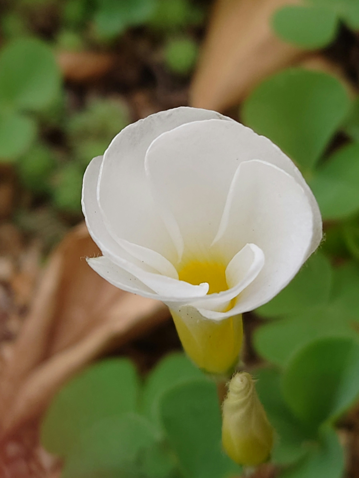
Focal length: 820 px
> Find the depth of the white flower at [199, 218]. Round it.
~11 cm
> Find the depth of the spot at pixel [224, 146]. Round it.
~10 cm
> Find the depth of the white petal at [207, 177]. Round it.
~11 cm
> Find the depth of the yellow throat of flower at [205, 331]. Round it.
~11 cm
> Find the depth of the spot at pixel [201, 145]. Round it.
~10 cm
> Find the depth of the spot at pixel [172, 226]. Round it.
~11 cm
